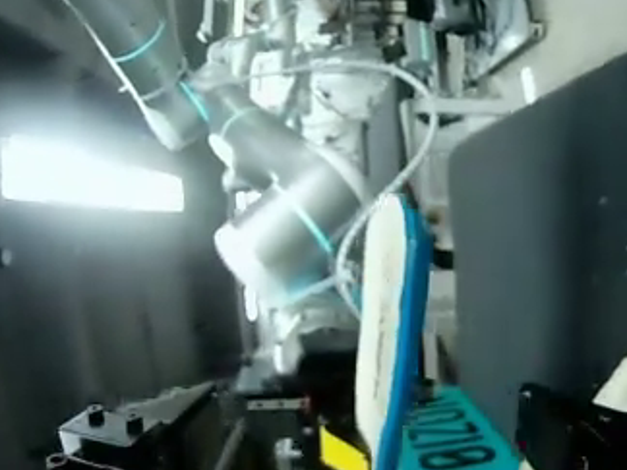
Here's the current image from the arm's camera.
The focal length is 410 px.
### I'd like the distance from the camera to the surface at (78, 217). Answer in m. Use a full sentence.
Measured from the camera, the surface at (78, 217) is 3.106 meters away.

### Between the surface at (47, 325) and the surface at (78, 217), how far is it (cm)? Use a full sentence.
Taking depth into account, the surface at (78, 217) and the surface at (47, 325) are 95.7 centimeters apart.

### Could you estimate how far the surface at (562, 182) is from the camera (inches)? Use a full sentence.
Measured from the camera, the surface at (562, 182) is 12.4 inches away.

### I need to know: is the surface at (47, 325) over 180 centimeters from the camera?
Yes.

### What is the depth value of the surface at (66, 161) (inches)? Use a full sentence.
The surface at (66, 161) is at a depth of 82.8 inches.

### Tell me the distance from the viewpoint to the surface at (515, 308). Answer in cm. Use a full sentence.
The camera sees the surface at (515, 308) at a depth of 43.4 centimeters.

